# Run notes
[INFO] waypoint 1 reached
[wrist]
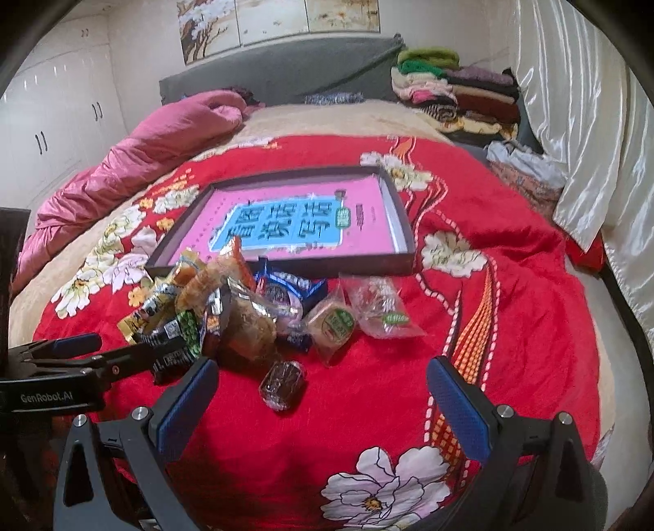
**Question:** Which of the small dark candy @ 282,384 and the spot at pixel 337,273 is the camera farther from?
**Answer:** the spot at pixel 337,273

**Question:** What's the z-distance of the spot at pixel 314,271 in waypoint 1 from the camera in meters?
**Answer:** ~0.231 meters

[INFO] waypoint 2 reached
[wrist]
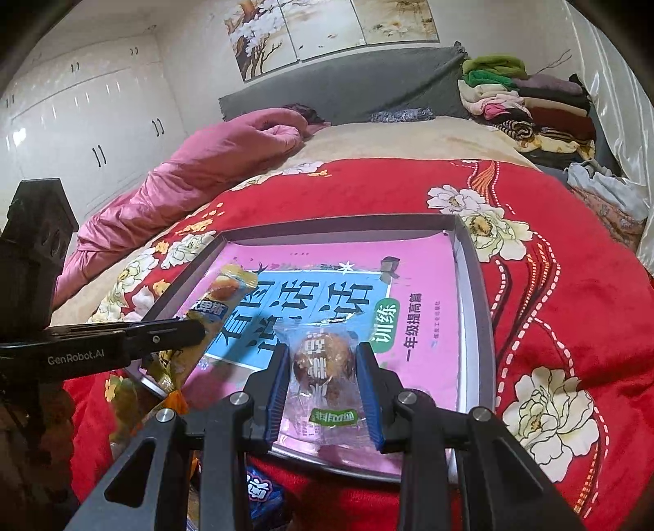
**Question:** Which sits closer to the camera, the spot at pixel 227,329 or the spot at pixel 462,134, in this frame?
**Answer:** the spot at pixel 227,329

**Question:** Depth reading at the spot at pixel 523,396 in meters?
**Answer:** ~0.110 meters

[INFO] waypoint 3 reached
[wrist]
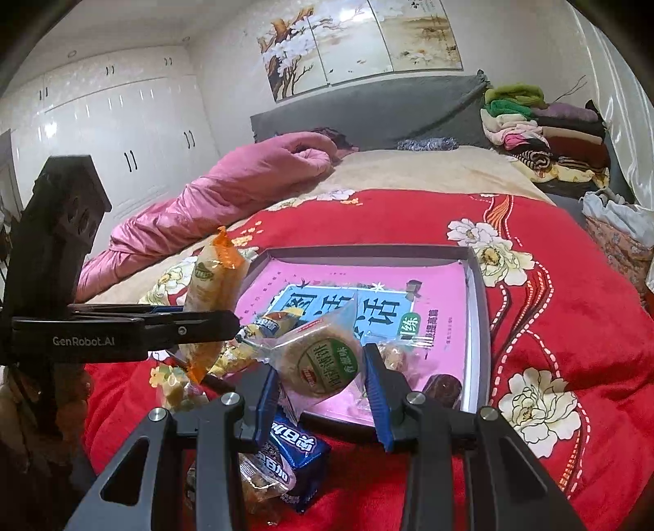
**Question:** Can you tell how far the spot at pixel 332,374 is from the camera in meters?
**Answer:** ~0.103 meters

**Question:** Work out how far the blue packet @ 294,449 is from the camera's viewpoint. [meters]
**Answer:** ~0.132 meters

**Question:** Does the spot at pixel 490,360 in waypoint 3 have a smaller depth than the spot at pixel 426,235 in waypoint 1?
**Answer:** yes

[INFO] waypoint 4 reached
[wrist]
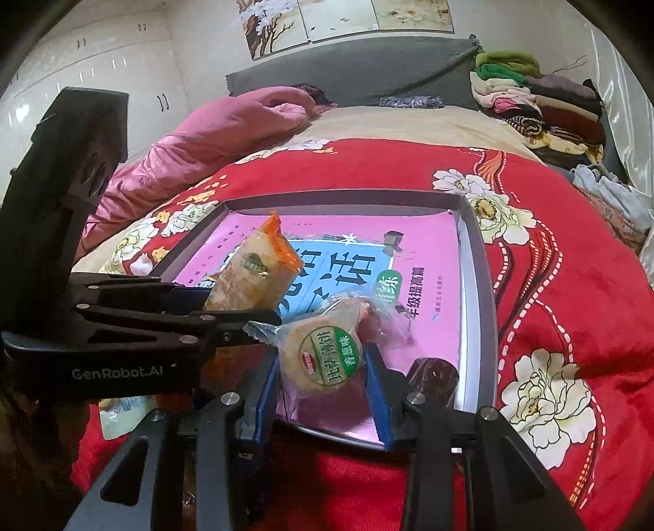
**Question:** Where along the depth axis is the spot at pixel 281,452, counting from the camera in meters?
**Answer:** ~0.108 meters

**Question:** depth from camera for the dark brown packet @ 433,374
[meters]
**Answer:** ~0.106 meters

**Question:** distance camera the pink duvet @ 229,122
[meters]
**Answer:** ~0.617 meters

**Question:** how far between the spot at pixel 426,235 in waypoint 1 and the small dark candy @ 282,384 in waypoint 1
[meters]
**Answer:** ~0.230 meters

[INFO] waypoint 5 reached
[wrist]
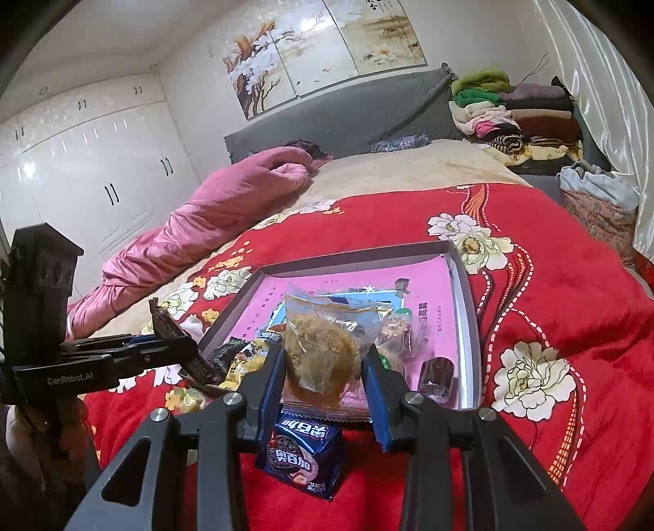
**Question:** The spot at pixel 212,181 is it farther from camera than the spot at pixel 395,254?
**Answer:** yes

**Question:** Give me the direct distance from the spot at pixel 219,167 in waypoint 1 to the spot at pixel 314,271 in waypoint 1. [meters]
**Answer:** ~0.459 meters

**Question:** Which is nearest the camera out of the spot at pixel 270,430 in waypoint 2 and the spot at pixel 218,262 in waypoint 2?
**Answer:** the spot at pixel 270,430 in waypoint 2

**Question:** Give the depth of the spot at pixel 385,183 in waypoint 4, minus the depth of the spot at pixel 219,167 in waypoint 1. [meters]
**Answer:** -0.188 meters

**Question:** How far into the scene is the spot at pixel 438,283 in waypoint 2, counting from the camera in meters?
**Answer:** ~0.192 meters

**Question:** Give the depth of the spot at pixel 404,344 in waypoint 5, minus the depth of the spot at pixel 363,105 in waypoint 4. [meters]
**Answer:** -1.323 meters

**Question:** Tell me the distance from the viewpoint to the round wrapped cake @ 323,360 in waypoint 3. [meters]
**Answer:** ~0.102 meters

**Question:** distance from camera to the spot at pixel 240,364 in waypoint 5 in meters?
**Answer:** ~0.228 meters

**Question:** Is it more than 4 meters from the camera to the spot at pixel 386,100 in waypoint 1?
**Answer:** no

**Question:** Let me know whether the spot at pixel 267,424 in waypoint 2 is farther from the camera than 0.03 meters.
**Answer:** yes

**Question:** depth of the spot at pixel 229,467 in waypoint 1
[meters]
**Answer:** ~0.138 meters

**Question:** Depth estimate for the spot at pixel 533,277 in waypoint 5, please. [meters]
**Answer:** ~0.199 meters

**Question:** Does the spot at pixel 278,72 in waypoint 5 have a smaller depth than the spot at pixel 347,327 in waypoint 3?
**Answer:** no

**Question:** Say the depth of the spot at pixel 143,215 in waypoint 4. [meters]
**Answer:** ~0.595 meters

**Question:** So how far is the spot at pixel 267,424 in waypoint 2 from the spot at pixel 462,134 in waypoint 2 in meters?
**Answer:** ~1.042 meters

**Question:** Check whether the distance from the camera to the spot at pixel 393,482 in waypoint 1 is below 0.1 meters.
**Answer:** no

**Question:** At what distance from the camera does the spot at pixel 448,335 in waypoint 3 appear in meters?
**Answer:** ~0.205 meters

